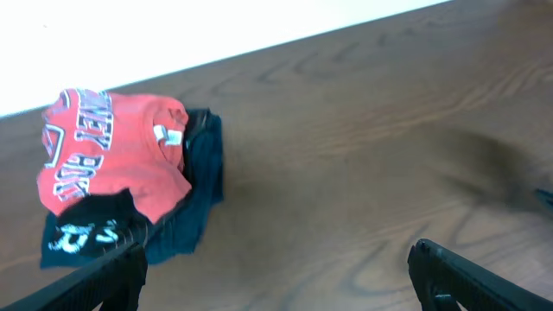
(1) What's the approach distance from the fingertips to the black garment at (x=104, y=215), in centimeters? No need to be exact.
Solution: 26 centimeters.
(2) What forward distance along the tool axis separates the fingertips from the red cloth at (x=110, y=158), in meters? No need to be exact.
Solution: 0.28 meters.
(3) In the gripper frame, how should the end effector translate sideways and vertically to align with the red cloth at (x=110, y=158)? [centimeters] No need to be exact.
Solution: 24 centimeters to the left, 11 centimeters down.
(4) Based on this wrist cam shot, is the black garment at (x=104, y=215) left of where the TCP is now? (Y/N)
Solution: Y.
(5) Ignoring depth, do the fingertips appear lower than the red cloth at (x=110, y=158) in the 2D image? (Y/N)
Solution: Y.
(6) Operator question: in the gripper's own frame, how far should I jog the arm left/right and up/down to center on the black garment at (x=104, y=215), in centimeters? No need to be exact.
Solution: 26 centimeters to the left, 19 centimeters down.
